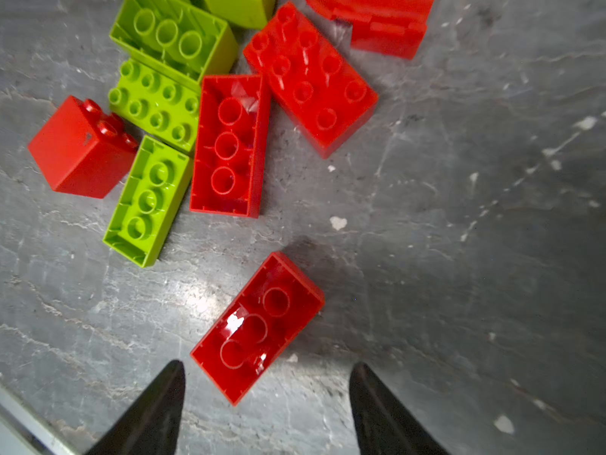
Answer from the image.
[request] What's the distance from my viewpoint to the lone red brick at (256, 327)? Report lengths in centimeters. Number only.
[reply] 12.0
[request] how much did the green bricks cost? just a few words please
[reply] can't tell from a photo
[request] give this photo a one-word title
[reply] bricks
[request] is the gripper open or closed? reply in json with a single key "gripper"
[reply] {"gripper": "open"}
